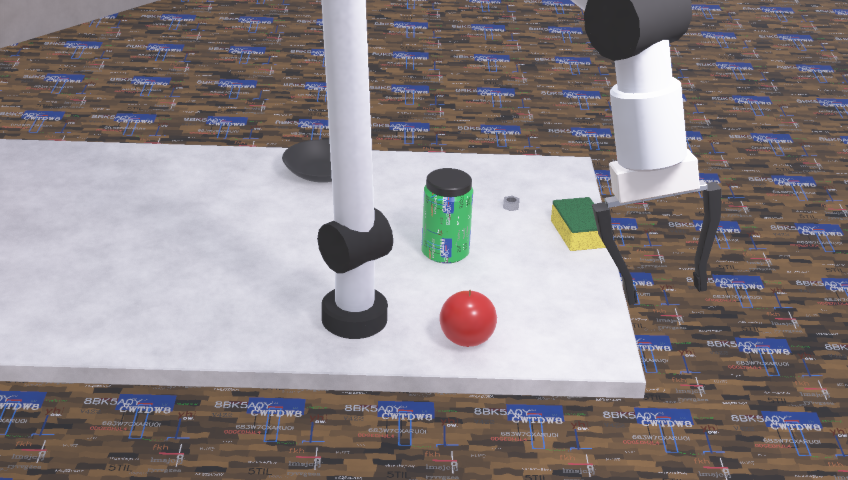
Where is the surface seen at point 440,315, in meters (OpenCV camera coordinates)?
(0.023, 0.104, 1.816)

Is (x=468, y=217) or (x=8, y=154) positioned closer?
(x=468, y=217)

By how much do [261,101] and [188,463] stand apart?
71.78 inches

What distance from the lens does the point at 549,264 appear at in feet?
6.640

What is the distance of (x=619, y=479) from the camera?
281.1cm

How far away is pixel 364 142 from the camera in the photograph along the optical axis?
5.631 ft

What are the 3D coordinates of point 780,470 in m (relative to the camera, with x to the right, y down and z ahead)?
(0.771, 0.498, 2.855)

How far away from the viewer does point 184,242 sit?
204.0 cm

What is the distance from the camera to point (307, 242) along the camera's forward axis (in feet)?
6.738

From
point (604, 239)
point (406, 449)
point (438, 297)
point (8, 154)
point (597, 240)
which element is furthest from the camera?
point (406, 449)

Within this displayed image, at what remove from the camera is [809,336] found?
10.831ft

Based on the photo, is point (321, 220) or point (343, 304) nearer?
point (343, 304)

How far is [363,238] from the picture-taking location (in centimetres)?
176.8

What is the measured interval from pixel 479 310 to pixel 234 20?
3413mm

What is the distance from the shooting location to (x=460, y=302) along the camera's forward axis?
1.796 meters

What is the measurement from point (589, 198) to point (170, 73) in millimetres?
2714

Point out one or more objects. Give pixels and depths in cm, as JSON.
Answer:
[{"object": "sponge", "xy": [576, 223], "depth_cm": 205.6}]

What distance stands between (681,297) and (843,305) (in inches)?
16.55
